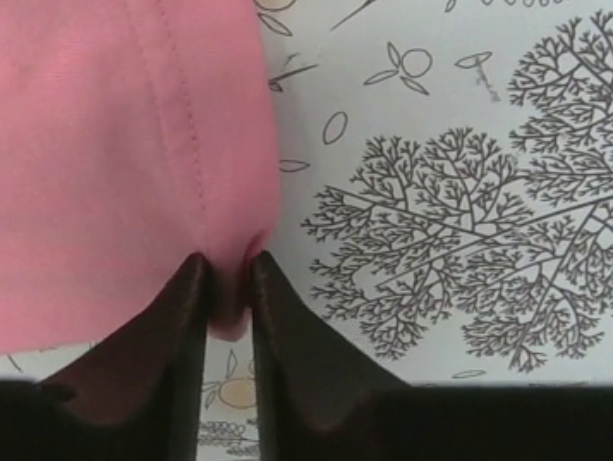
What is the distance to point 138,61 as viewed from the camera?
0.125m

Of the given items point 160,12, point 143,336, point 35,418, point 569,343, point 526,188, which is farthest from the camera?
point 569,343

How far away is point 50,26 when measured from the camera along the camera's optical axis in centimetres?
12.0

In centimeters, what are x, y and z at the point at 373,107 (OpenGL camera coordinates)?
(1.3, 2.4, -13.4)

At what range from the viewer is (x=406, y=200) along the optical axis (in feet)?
0.478

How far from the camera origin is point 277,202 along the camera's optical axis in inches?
5.59

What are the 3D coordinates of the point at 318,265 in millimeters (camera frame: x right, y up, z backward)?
(2, -8, -153)

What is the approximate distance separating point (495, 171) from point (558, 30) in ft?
0.099

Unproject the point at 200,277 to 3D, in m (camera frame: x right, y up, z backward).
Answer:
(-0.021, -0.009, -0.130)

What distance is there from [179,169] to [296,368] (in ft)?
0.209

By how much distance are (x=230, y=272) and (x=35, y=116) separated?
0.176 feet

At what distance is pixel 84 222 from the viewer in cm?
14.3

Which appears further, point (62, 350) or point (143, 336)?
point (62, 350)

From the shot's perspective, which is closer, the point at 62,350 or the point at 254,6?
the point at 254,6

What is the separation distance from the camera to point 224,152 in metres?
0.135

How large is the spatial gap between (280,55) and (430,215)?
0.157 feet

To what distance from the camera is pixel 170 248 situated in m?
0.148

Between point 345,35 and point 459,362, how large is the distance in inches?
3.40

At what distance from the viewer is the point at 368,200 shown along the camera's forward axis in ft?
0.476

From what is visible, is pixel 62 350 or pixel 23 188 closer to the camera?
pixel 23 188

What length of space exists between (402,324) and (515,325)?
1.04 inches

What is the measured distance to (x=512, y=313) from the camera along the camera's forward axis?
6.43 inches

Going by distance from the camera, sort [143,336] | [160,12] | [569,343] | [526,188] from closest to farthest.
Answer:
[143,336] < [160,12] < [526,188] < [569,343]
